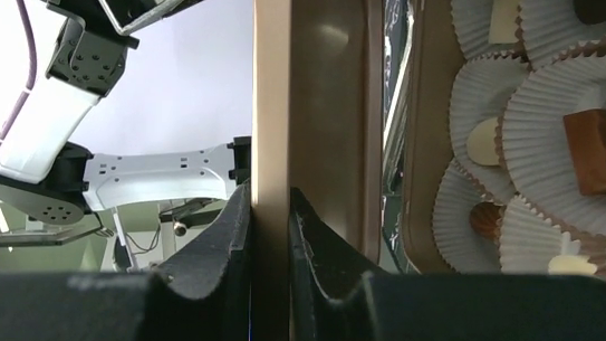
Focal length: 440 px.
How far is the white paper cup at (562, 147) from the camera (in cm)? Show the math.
Actual span ≈ 6.9 cm
Opposite edges: (561, 220), (565, 61)
Span in pixels = sqrt((565 - 561)^2 + (220 - 61)^2) = 159 px
Depth = focal length * actual span / span in pixels = 440 * 6.9 / 159 = 19.1 cm
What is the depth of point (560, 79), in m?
0.187
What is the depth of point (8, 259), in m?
3.028
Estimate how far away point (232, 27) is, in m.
0.797
